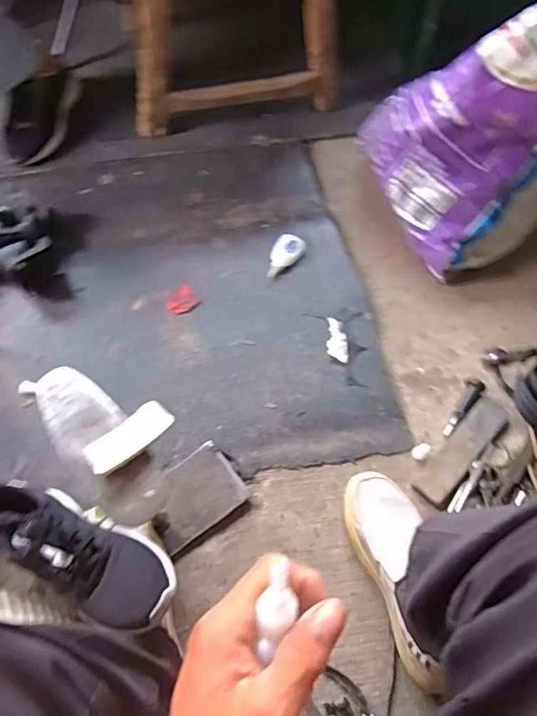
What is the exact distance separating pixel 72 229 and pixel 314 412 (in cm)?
50.1

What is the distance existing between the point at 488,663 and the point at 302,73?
944 mm

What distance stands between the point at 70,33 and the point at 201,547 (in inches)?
37.20

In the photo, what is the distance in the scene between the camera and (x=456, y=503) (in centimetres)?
75.4

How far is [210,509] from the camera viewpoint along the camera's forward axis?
29.05 inches

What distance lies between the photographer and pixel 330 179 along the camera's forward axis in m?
0.98

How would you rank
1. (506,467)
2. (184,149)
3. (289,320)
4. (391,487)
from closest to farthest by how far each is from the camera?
(391,487), (506,467), (289,320), (184,149)

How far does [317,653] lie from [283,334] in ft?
2.02

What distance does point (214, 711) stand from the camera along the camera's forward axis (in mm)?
252

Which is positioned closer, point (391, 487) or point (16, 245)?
point (391, 487)

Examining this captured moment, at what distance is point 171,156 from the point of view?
3.149 ft

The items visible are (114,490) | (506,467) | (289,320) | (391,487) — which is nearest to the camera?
(114,490)

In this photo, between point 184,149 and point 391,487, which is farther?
point 184,149

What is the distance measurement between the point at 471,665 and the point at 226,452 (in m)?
0.48

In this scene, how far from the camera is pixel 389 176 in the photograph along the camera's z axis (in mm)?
850

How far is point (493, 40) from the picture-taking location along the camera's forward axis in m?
0.70

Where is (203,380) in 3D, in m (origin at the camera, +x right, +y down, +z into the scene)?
(-0.099, 0.034, 0.812)

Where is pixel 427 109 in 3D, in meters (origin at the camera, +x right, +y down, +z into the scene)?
(0.229, -0.358, 0.771)

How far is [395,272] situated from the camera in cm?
91.5

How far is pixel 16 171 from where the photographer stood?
0.92 metres

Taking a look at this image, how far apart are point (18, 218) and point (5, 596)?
0.55m

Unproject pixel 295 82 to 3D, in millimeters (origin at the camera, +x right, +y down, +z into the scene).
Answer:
(48, -495, 962)
